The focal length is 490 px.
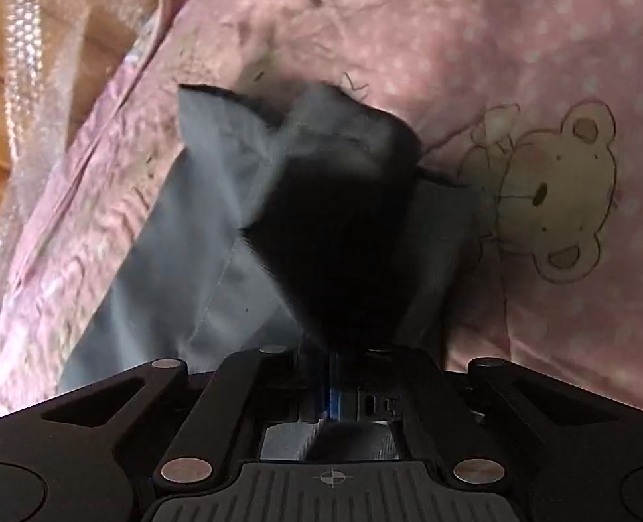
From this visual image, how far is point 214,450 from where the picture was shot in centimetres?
6.6

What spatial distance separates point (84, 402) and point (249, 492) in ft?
0.12

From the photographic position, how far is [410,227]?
0.398ft

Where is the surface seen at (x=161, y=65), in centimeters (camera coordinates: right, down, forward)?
(-13.8, -16.4, 38.3)

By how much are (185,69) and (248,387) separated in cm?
30.9

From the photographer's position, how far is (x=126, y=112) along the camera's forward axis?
41.0 centimetres

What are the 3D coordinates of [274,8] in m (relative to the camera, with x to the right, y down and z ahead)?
(-0.028, -0.145, 0.258)

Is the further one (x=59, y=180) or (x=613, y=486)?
(x=59, y=180)

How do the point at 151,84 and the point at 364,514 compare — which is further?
the point at 151,84

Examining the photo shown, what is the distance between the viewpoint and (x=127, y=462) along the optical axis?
0.07 metres

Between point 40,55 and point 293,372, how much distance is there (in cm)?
46.4

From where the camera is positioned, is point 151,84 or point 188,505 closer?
point 188,505

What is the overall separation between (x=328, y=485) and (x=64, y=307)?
349 mm

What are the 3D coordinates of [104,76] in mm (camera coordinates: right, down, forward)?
(-220, -182, 439)

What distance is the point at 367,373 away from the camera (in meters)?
0.10

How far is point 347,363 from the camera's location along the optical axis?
10.4 centimetres

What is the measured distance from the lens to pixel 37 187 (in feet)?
1.47

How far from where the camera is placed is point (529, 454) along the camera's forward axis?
67 millimetres

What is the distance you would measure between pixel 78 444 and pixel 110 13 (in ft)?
1.55

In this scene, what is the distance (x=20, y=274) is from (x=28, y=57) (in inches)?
8.78

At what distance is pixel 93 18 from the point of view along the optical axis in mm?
407
